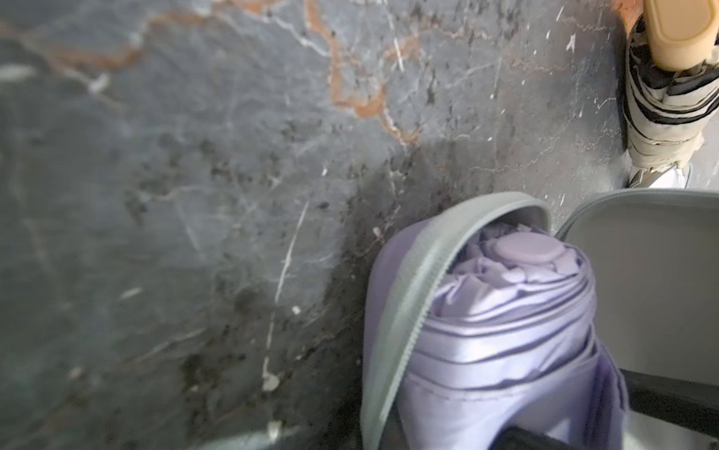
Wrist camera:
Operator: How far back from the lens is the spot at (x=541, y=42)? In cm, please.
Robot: The depth is 13.2 cm.
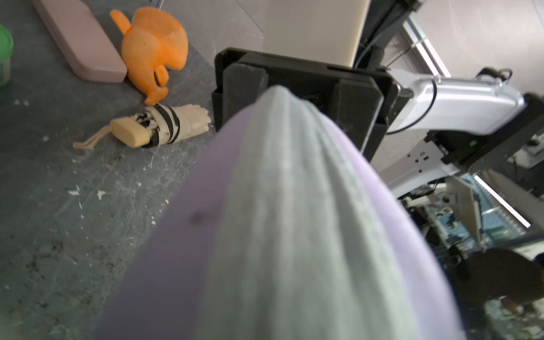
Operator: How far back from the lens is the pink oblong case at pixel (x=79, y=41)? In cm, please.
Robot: The depth is 30.5 cm.
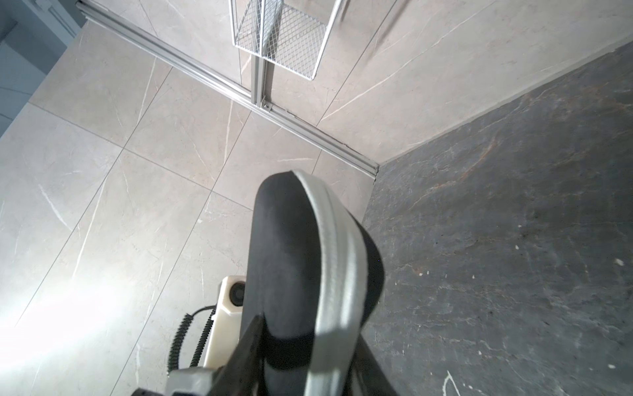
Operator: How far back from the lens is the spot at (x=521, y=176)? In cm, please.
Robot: The depth is 27.7 cm.
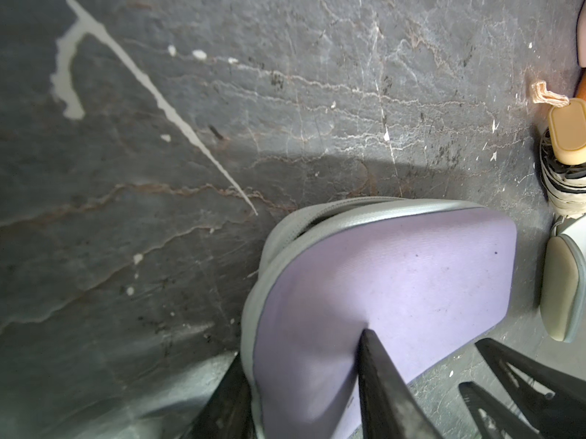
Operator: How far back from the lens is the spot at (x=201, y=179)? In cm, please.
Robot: The depth is 8.2 cm.
